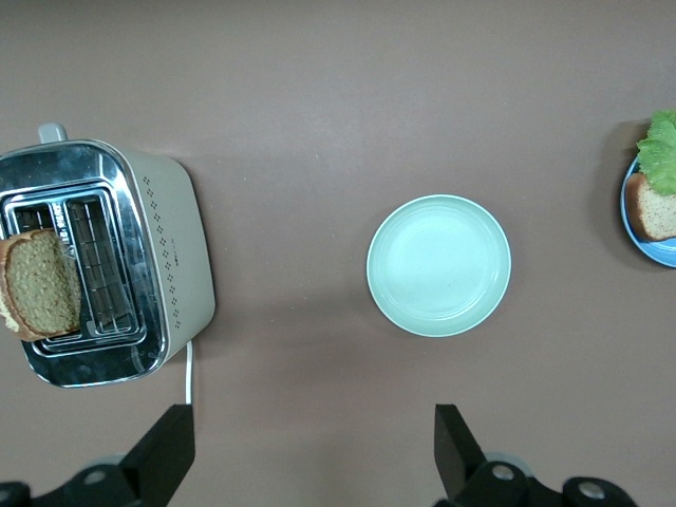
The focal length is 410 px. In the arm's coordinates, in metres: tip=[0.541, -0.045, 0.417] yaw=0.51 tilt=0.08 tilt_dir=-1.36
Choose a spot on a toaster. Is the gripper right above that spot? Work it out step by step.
Toaster: at (120, 208)
Going straight down, the gripper lands at: (341, 252)
Error right in the picture ≈ -0.211 m
Error up in the picture ≈ 0.076 m
Picture right, in the arm's axes = (cos(yaw), sin(yaw)) = (cos(0.51), sin(0.51)) = (0.873, 0.488)
Picture up, in the arm's axes = (-sin(yaw), cos(yaw)) = (-0.488, 0.873)
Move = error right × picture right + error up × picture up = -0.211 × (0.873, 0.488) + 0.076 × (-0.488, 0.873) = (-0.221, -0.037) m
New position = tip + move = (0.541, -0.045) + (-0.221, -0.037) = (0.320, -0.082) m
Distance to move = √((-0.221)² + (-0.037)²) = 0.224 m
Lined up (within 0.02 m)? 0.224 ≥ 0.02, so no
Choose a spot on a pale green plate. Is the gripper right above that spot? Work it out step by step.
Pale green plate: at (439, 259)
Going straight down, the gripper lands at: (341, 252)
Error right in the picture ≈ 0.139 m
Error up in the picture ≈ -0.011 m
Picture right, in the arm's axes = (cos(yaw), sin(yaw)) = (cos(0.51), sin(0.51)) = (0.873, 0.488)
Picture up, in the arm's axes = (-sin(yaw), cos(yaw)) = (-0.488, 0.873)
Move = error right × picture right + error up × picture up = 0.139 × (0.873, 0.488) + (-0.011) × (-0.488, 0.873) = (0.127, 0.058) m
New position = tip + move = (0.541, -0.045) + (0.127, 0.058) = (0.668, 0.013) m
Distance to move = √(0.127² + 0.058²) = 0.140 m
Lined up (within 0.02 m)? 0.140 ≥ 0.02, so no
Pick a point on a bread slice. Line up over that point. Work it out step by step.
Bread slice: at (40, 290)
Going straight down, the gripper lands at: (341, 252)
Error right in the picture ≈ -0.288 m
Error up in the picture ≈ -0.002 m
Picture right, in the arm's axes = (cos(yaw), sin(yaw)) = (cos(0.51), sin(0.51)) = (0.873, 0.488)
Picture up, in the arm's axes = (-sin(yaw), cos(yaw)) = (-0.488, 0.873)
Move = error right × picture right + error up × picture up = -0.288 × (0.873, 0.488) + (-0.002) × (-0.488, 0.873) = (-0.250, -0.142) m
New position = tip + move = (0.541, -0.045) + (-0.250, -0.142) = (0.291, -0.187) m
Distance to move = √((-0.250)² + (-0.142)²) = 0.288 m
Lined up before moving (within 0.02 m)? 0.288 ≥ 0.02, so no
